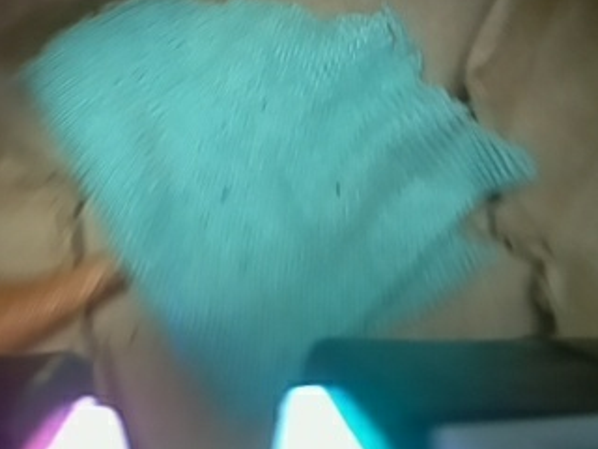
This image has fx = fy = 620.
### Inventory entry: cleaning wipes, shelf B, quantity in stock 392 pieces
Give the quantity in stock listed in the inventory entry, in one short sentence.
The quantity in stock is 392 pieces.

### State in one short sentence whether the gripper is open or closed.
The gripper is open.

### Find the distance between the blue cloth at (x=273, y=173) and point (x=307, y=133).
1.2 cm

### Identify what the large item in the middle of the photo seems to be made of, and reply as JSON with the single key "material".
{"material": "fabric"}

### Camera-to-point (x=290, y=103) range?
14.6 cm

### How much distance separates the camera from point (x=301, y=58)?
14.7 cm

### How far from the camera would you say the blue cloth at (x=273, y=173) is?
14.6 cm

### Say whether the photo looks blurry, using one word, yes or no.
Yes

